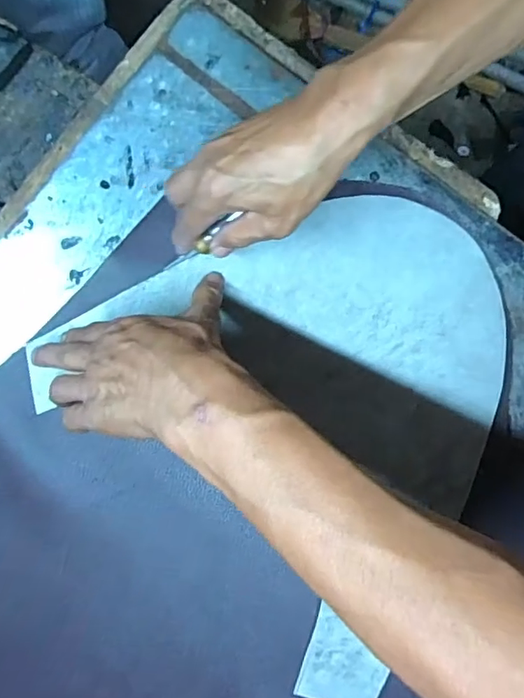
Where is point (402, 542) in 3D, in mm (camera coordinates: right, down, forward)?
(56, 76, 218)

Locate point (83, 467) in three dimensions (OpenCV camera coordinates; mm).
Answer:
(-137, 89, 407)

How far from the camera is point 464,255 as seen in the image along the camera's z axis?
0.392m

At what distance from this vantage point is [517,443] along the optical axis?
0.390 metres

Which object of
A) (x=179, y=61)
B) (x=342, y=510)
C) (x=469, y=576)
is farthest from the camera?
(x=179, y=61)

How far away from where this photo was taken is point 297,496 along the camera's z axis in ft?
0.780

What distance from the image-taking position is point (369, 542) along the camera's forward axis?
22.1 cm

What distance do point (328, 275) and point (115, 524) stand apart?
9.85 inches

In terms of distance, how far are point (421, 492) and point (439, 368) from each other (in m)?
0.090

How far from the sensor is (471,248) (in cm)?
39.2

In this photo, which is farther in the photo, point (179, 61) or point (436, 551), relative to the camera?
point (179, 61)

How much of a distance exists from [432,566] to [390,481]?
179 mm

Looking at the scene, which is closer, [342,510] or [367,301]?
[342,510]

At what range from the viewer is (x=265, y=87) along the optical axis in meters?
0.391

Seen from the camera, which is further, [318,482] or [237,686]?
[237,686]

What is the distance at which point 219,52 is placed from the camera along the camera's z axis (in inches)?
15.35

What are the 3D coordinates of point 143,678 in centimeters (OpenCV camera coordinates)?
(-8.6, 23.5, 40.2)

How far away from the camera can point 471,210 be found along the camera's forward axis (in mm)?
391

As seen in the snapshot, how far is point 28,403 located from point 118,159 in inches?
8.00

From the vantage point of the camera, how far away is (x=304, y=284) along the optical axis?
0.394 meters

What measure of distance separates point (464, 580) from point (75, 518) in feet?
1.003

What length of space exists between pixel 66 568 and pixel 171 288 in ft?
0.751

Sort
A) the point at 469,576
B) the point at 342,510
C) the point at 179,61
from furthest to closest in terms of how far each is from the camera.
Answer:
the point at 179,61
the point at 342,510
the point at 469,576
